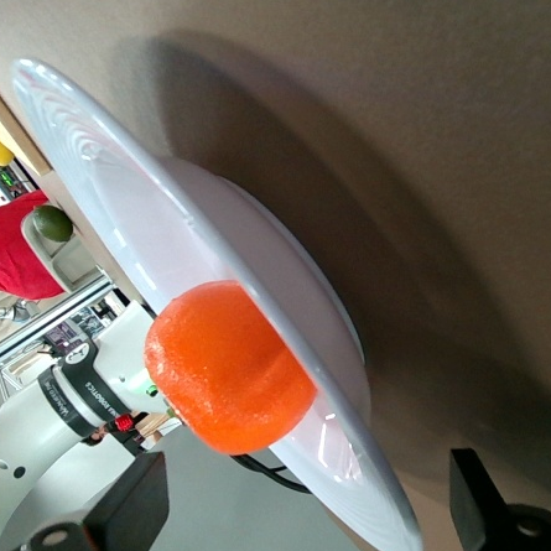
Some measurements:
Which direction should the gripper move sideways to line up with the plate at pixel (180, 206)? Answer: left
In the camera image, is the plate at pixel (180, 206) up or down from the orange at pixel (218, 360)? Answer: up
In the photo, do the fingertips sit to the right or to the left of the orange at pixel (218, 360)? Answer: right
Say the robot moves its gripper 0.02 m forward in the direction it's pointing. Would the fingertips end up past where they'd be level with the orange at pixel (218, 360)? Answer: yes
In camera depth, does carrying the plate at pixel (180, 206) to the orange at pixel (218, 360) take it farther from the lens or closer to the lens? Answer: farther
